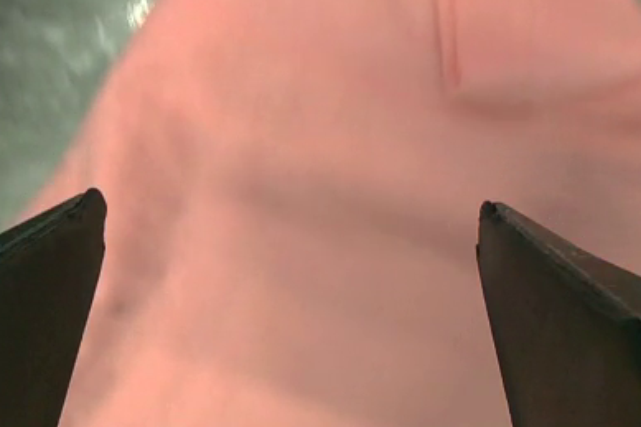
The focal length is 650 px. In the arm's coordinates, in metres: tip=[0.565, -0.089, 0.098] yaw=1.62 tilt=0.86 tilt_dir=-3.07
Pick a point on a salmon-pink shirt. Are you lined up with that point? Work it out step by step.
Salmon-pink shirt: pixel (335, 231)
Where the gripper would land if it went straight down: (305, 181)
Offset right in the image ≈ 0.010 m
Offset up in the image ≈ -0.018 m
Image right, in the arm's axes = (cos(yaw), sin(yaw)) = (cos(1.62), sin(1.62)) = (-0.049, 0.999)
Image up, in the arm's axes = (-sin(yaw), cos(yaw)) = (-0.999, -0.049)
Move = offset right × image right + offset up × image up = 0.010 × (-0.049, 0.999) + (-0.018) × (-0.999, -0.049) = (0.017, 0.011) m
New position = tip + move = (0.565, -0.089) + (0.017, 0.011) = (0.582, -0.078) m
Length of the move = √(0.017² + 0.011²) = 0.02025 m
Lined up (within 0.02 m)? 0.02025 ≥ 0.02, so no
